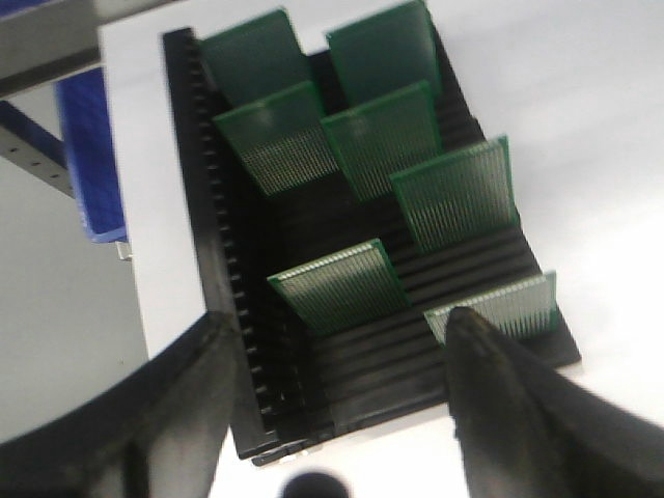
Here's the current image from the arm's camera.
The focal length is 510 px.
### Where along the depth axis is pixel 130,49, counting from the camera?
0.429 m.

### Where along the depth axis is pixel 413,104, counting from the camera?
0.278 m.

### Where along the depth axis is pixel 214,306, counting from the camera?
0.249 m.

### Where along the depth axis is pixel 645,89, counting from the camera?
0.356 m.

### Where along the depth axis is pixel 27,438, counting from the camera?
0.068 m.

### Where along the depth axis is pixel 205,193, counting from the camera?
0.270 m.

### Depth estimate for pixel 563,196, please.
0.341 m.

